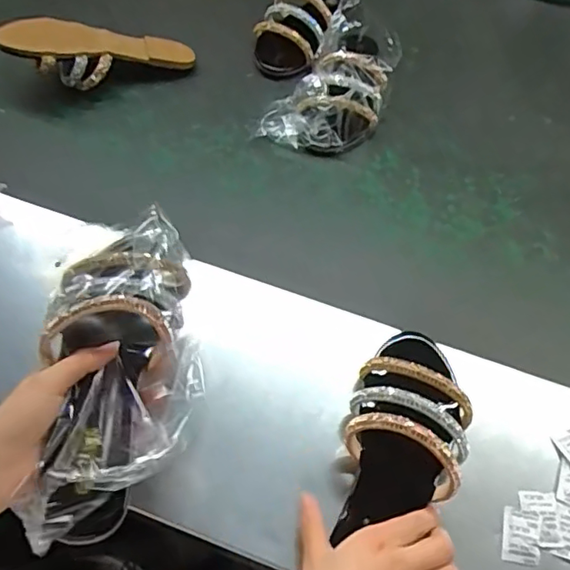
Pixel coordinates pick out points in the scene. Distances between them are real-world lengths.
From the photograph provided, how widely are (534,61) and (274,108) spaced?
1.315 feet

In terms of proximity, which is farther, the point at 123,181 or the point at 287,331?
the point at 123,181

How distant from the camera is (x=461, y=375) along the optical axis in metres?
0.530

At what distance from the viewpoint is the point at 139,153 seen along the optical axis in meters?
0.759

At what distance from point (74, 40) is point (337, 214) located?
0.446m

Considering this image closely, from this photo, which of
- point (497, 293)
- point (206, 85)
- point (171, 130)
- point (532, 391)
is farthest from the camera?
point (206, 85)

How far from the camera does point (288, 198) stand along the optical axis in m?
0.739

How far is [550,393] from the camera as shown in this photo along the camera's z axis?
0.527 m

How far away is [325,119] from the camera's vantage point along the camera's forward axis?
702mm

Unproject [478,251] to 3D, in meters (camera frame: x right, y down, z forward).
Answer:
(0.223, -0.038, 0.646)

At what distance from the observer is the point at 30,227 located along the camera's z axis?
0.598 meters

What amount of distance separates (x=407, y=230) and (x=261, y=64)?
33.5 centimetres

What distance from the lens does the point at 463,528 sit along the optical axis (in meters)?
0.455

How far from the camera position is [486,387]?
53.0cm

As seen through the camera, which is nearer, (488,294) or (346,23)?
(488,294)

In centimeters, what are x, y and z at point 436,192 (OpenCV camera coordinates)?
(18.8, -11.5, 69.3)

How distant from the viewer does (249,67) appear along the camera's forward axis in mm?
804

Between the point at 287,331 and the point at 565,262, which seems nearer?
the point at 287,331

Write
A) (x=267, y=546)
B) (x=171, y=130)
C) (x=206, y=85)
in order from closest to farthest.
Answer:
(x=267, y=546)
(x=171, y=130)
(x=206, y=85)

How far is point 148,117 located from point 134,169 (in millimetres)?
74

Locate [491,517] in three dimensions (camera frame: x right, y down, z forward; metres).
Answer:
(0.171, 0.192, 0.466)

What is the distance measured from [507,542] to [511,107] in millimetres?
582

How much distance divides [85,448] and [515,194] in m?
0.581
